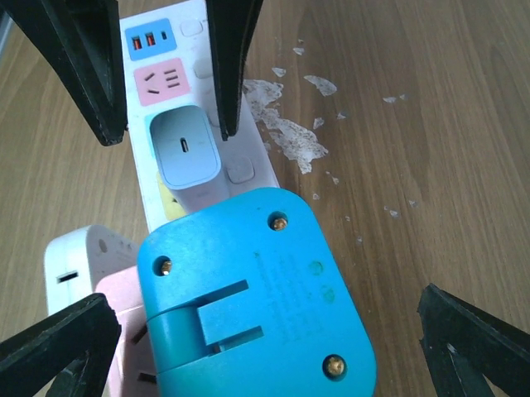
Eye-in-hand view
Suppose an object were set at the exact midpoint of the blue adapter at (252, 316) and the pink block at (161, 82). Would it show up left of the blue adapter at (252, 316) in the image? Format: JSON
Answer:
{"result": "yes"}
Advising a photographer using on-camera flash on two matching objects: which risks being underexposed, the pink block at (161, 82) or the blue adapter at (252, 316)? Format: JSON
Answer:
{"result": "the pink block"}
Printed on a clear overhead transparency and flipped over, which side of the blue adapter at (252, 316) would the socket at (151, 39) show up on, left or right? Format: JSON
Answer:
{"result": "right"}
Flicking between left and right images of a stereo camera here, which would appear to jump less: the socket at (151, 39) or the blue adapter at (252, 316)? Format: JSON
Answer:
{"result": "the socket"}
